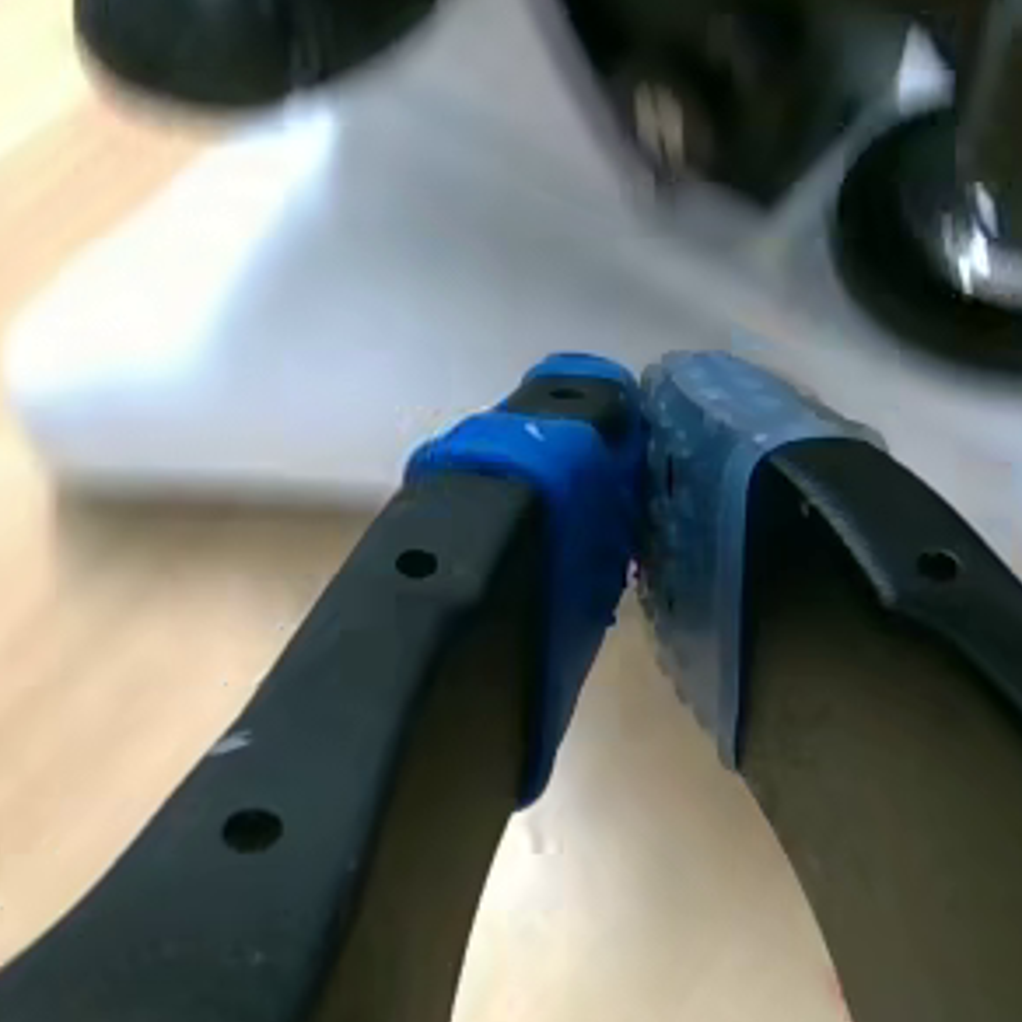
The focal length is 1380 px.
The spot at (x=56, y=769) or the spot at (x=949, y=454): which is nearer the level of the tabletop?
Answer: spot at (x=56, y=769)
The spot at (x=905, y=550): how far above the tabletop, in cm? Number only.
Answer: 18.5
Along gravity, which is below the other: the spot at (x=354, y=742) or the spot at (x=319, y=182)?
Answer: spot at (x=319, y=182)
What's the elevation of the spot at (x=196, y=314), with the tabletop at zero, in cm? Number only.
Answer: 5.2
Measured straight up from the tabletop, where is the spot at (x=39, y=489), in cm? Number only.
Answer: 0.0
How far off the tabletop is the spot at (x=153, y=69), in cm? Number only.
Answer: 12.6
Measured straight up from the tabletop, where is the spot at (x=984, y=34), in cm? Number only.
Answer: 17.7
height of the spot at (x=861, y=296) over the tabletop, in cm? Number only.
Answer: 7.7
